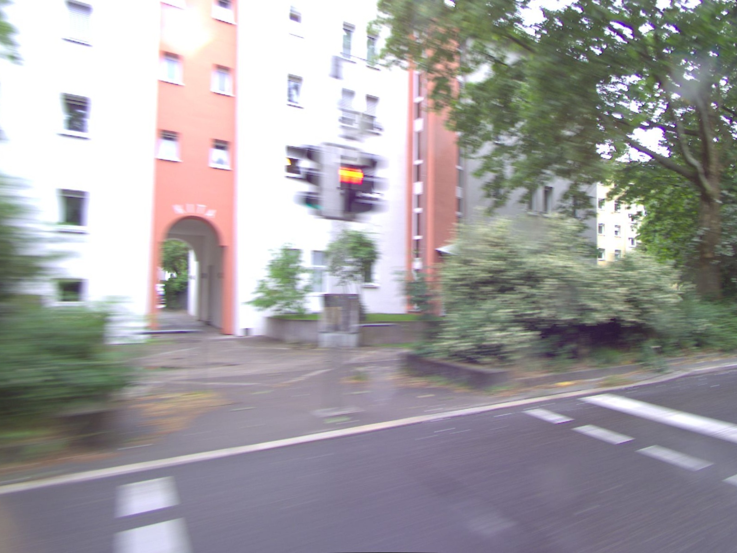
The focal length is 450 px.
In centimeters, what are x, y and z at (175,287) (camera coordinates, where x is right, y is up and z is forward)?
(-1414, -75, 3394)

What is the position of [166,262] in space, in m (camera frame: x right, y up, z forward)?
(-16.64, 1.06, 38.14)

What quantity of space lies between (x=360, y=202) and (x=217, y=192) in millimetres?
13003

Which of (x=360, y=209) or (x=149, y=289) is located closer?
(x=360, y=209)

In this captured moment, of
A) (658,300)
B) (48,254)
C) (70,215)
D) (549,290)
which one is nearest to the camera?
(48,254)

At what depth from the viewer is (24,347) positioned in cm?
418

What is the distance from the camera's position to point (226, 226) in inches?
676

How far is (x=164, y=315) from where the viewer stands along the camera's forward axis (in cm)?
2358

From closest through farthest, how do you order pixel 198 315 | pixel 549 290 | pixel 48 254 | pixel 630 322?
pixel 48 254 < pixel 549 290 < pixel 630 322 < pixel 198 315

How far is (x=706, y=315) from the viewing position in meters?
9.46

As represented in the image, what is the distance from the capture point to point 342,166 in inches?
205

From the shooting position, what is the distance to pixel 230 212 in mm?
17200

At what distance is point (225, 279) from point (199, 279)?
7.16m

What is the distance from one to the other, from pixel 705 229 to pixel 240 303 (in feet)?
47.6

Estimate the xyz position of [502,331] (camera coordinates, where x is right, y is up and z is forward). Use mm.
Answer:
(2040, -801, 6823)

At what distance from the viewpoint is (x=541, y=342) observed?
7.10 m

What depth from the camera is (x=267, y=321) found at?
16.2 m

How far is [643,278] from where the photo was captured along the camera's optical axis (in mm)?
8037

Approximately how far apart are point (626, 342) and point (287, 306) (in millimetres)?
9873

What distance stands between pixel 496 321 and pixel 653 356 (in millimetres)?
3222

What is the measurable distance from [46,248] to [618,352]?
27.2 feet

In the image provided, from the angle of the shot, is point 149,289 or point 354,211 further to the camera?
point 149,289
